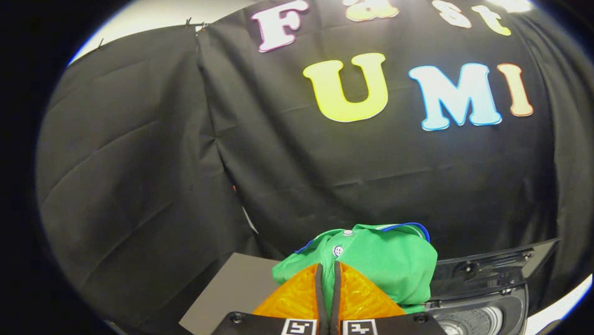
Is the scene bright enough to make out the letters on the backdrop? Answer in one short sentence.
Yes, the scene is well lit and the large letters are easy to read.

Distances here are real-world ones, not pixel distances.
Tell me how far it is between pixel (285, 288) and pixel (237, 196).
approx 93.7 centimetres

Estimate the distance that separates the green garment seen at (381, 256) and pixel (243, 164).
Around 87.4 centimetres, point to point.

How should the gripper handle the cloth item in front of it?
Pinch a fold of the fabric gently and lift it slowly so that it doesn't slip or snag.

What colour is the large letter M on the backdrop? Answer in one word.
Blue

